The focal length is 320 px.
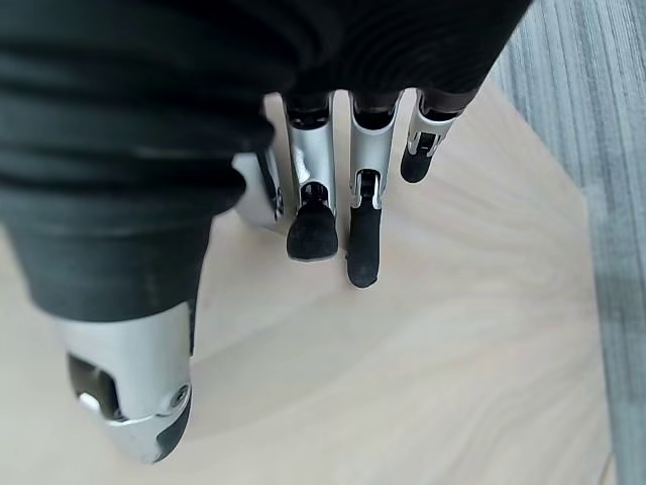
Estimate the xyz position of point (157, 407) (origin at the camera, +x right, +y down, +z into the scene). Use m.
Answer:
(-0.036, 0.036, 0.076)

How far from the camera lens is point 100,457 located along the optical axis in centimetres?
9.9

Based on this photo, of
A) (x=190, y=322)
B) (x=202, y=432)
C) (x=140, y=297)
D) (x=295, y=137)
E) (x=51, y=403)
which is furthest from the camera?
(x=295, y=137)

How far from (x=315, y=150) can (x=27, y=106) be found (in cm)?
11.6

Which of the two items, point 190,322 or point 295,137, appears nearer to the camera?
point 190,322

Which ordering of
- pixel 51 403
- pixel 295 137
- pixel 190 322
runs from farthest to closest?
pixel 295 137
pixel 51 403
pixel 190 322

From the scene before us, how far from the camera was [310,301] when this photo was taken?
16.5 centimetres

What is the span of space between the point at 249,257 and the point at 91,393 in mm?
84

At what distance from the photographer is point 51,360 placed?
102mm

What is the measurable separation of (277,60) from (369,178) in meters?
0.118

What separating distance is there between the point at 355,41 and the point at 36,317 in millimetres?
121

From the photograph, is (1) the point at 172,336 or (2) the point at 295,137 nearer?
(1) the point at 172,336

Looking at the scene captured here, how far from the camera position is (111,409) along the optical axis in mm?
68

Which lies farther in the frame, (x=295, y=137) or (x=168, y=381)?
(x=295, y=137)

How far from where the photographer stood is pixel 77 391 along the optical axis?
0.222ft

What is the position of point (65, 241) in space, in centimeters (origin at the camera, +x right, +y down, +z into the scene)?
(-3.7, -0.2, 4.9)

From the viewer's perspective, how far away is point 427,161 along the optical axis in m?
0.175

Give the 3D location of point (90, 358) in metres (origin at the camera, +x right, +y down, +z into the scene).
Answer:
(-0.042, 0.020, 0.062)

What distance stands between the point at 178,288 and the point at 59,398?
0.243 feet

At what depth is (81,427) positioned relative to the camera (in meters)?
0.098

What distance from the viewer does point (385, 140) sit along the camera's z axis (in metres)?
0.158

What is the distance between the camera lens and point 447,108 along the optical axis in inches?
4.92

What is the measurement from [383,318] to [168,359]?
0.499ft
